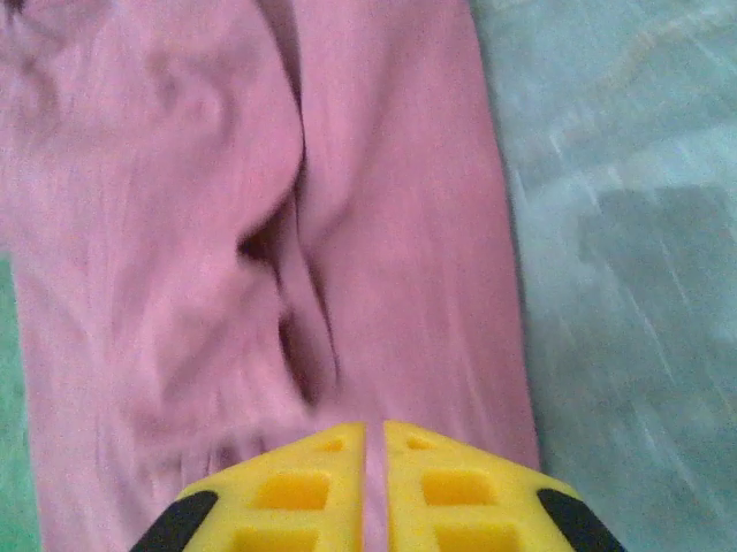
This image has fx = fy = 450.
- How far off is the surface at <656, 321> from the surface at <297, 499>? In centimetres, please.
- About 7.9 centimetres
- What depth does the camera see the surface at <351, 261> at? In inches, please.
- About 4.9 inches
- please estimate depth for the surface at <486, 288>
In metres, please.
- About 0.109 metres
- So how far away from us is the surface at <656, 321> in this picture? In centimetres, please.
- About 9.3 centimetres
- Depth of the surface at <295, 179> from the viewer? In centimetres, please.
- About 13.1 centimetres
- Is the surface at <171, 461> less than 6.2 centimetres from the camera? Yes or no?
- No
